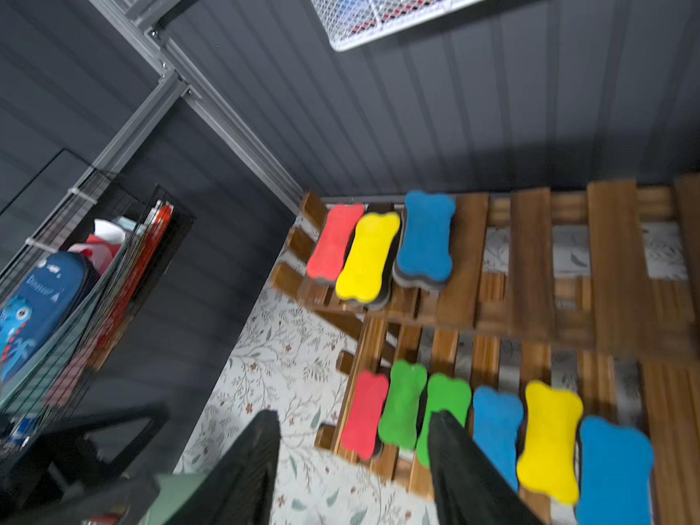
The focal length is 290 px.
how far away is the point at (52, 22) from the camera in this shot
Around 445 mm.

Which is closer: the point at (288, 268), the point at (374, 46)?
The point at (288, 268).

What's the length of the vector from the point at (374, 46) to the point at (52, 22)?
Around 486 mm.

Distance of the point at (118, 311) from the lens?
Around 409 mm.

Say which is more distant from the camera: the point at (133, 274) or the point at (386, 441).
The point at (133, 274).

